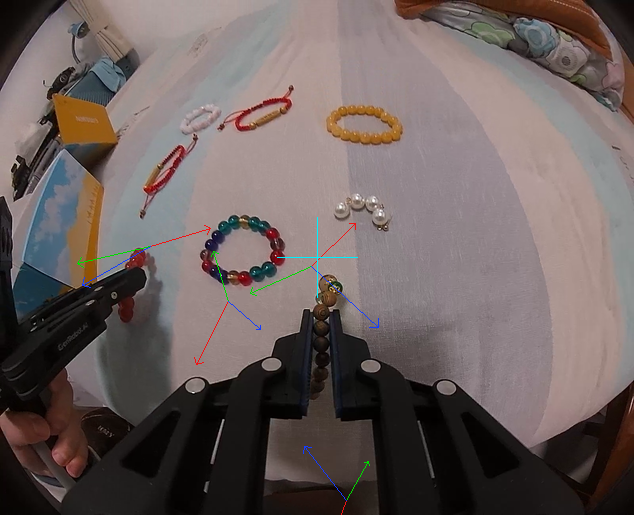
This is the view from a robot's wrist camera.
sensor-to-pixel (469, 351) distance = 0.128 m
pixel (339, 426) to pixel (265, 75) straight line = 0.454 m
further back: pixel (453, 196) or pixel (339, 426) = pixel (453, 196)
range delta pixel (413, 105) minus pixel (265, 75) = -0.092 m
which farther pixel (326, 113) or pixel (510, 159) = pixel (326, 113)
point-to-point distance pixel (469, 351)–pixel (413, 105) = 0.244 m
